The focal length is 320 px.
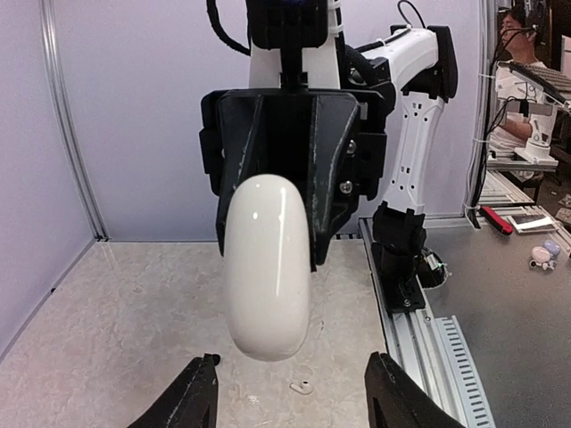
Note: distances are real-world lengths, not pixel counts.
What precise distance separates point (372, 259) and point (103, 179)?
27.96 inches

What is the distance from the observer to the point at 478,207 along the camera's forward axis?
0.70 m

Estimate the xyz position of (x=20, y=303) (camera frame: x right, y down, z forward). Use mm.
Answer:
(-590, 198, 506)

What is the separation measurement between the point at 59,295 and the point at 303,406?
0.58 m

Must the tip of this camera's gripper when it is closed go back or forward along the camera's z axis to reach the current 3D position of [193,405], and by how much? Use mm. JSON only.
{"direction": "back", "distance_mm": 23}

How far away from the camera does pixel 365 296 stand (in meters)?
0.54

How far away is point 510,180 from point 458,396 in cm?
97.3

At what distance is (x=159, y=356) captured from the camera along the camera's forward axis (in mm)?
443

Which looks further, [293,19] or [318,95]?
[318,95]

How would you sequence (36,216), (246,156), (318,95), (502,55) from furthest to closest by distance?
(36,216), (502,55), (318,95), (246,156)

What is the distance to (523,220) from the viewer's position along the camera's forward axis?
0.67m

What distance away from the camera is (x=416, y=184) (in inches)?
17.86

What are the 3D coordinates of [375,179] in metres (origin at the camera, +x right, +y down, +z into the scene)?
(0.050, -0.020, 0.173)

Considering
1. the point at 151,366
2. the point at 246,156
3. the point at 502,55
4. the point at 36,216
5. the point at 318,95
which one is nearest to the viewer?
the point at 246,156

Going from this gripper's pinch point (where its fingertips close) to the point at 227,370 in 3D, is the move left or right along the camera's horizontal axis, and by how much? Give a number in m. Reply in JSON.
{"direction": "left", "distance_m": 0.087}

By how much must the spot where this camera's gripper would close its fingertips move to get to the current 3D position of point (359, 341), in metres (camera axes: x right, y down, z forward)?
(0.112, 0.145, 0.355)

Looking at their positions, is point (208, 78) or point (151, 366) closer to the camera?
point (151, 366)

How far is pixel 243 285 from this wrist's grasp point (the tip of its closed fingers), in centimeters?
4.1

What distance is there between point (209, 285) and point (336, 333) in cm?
26.4

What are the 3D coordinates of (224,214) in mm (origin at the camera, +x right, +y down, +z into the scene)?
(-20, 0, 101)

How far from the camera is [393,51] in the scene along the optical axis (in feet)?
0.99

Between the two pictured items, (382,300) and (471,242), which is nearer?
(382,300)

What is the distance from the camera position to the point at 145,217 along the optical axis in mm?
801

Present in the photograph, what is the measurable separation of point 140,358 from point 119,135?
1.737 ft

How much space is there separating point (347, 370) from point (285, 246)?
0.40 m

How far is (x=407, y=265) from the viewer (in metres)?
0.52

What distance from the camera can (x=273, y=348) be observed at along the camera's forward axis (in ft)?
0.24
